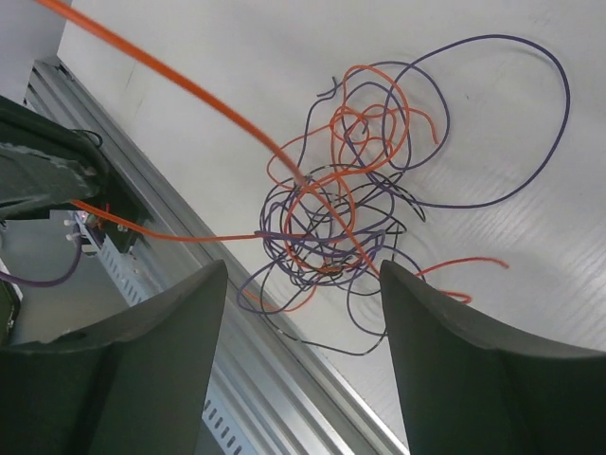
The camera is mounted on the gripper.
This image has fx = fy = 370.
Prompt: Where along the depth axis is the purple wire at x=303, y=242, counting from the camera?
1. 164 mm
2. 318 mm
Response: 2. 318 mm

